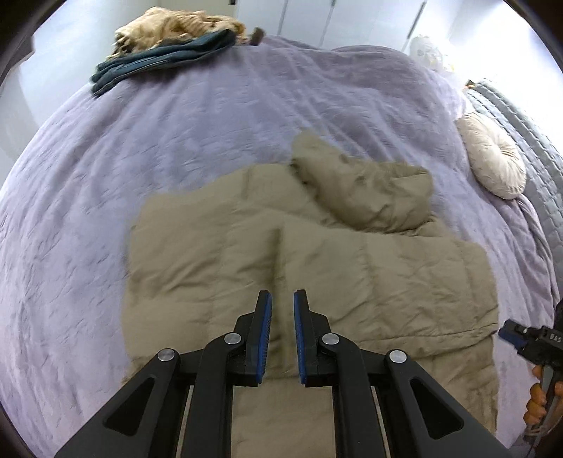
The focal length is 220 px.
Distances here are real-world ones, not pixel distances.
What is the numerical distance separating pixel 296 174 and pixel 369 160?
0.20m

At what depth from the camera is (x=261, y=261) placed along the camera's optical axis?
194mm

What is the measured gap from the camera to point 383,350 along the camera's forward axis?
0.18 metres

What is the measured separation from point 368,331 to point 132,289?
0.22 meters

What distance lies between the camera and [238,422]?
134 mm

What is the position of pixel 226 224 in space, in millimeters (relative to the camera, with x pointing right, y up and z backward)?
(-53, 15, -197)

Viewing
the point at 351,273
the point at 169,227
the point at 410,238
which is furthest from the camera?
the point at 410,238

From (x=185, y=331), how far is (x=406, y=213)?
0.972ft

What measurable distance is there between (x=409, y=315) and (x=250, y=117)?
39.6 centimetres

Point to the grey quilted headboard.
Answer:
(534, 140)

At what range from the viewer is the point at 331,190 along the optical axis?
24.3 cm

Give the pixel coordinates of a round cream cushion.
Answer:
(492,158)

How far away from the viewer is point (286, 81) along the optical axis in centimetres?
45.3

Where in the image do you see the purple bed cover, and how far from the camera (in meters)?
[175, 140], 0.288 meters

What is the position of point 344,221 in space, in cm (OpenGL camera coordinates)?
(7.5, 2.3, -25.9)

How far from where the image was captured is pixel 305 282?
0.624ft

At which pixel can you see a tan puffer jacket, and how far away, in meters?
[387, 282], 0.205 meters

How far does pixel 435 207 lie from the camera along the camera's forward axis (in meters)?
0.36

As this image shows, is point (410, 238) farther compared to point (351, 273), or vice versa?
point (410, 238)

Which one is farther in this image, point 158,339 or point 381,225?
point 381,225

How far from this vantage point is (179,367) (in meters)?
0.06
